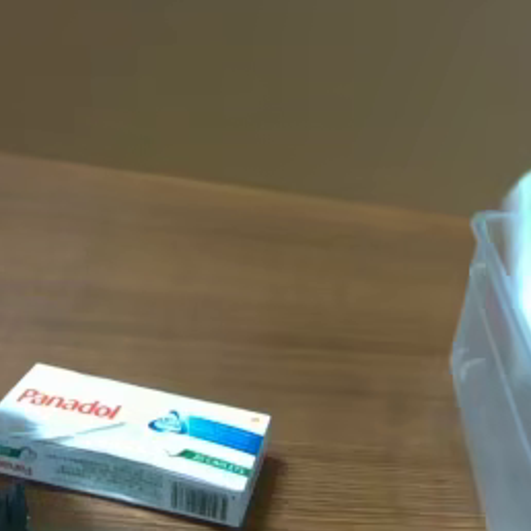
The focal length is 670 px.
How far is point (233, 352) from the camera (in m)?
0.40
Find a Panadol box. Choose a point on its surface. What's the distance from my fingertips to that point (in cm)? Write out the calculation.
Where the fingertips would meet: pixel (349, 522), depth ≈ 9.5 cm
Panadol box: pixel (114, 439), depth ≈ 28.8 cm
Forward = object depth - fingertip depth = 28.8 - 9.5 = 19.3 cm
Right of the fingertips ≈ -10.4 cm
Down from the fingertips ≈ 3.3 cm
Total distance = √(forward² + right² + down²) = √(19.3² + (-10.4)² + 3.3²) = 22.2 cm
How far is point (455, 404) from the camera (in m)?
0.40
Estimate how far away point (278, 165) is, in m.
0.60
